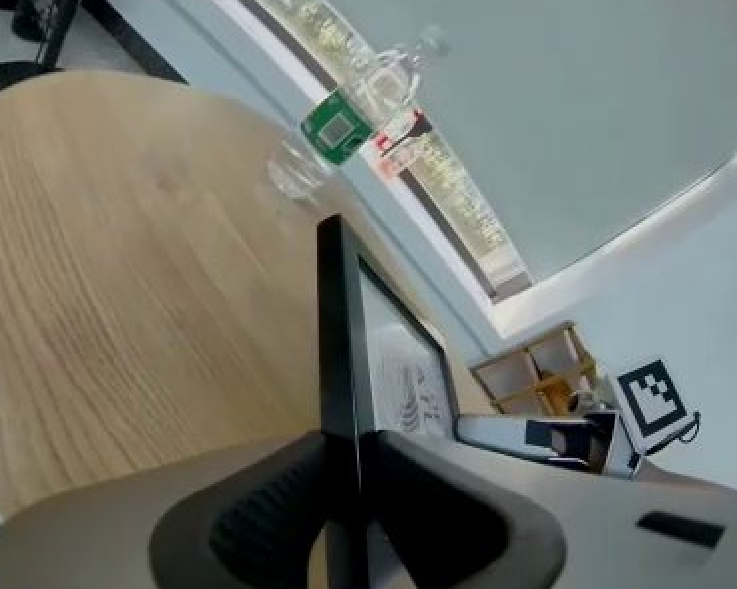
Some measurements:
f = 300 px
Prompt: Distance of pixel (586, 263) from the lens?
A) 2686 millimetres
B) 717 millimetres
C) 1388 millimetres
Response: C

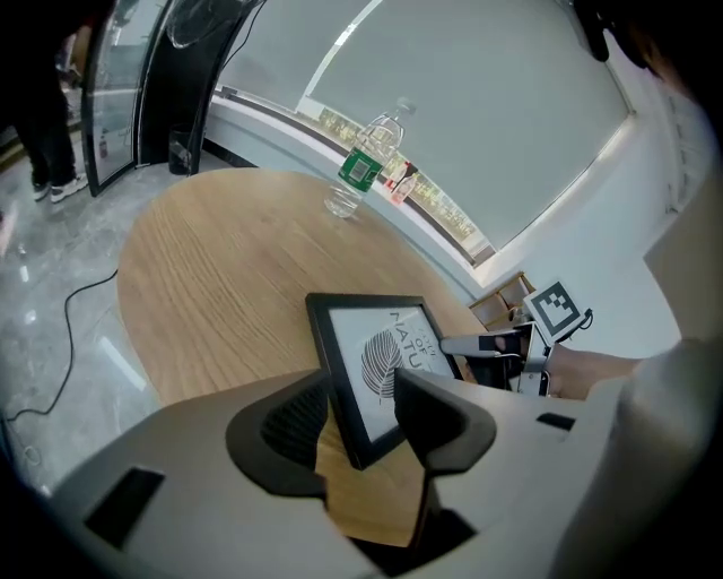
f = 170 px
Prompt: Distance of pixel (435, 157) from the lens?
A) 903 millimetres
B) 1481 millimetres
Response: A

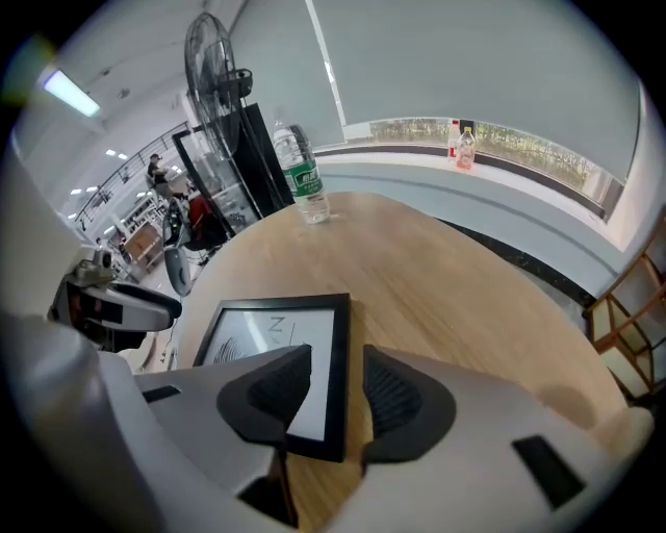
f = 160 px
Prompt: Distance of pixel (218, 313) from the lens?
A) 206 millimetres
B) 447 millimetres
C) 95 millimetres
Response: A

